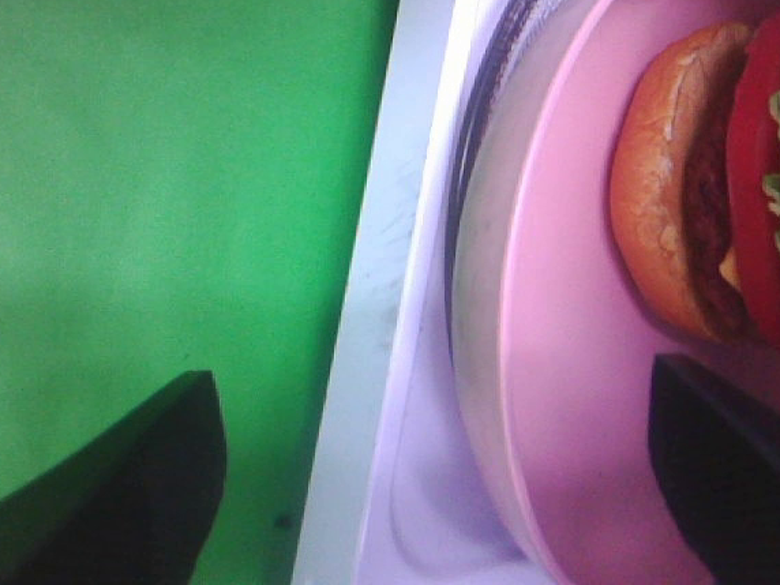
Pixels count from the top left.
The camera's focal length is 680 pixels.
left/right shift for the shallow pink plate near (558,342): Right: 4 cm.
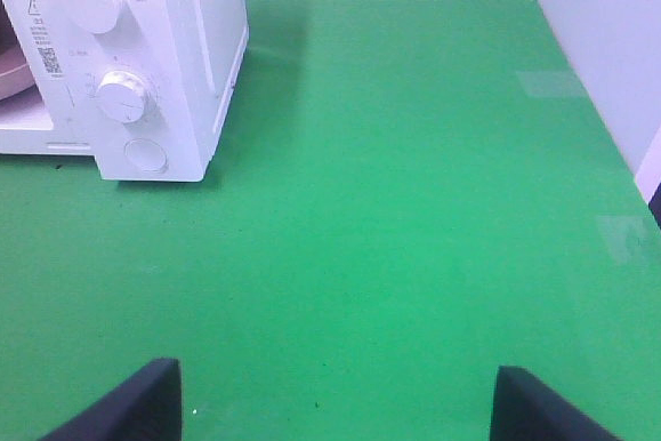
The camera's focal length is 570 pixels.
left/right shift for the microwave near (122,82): Left: 16 cm.
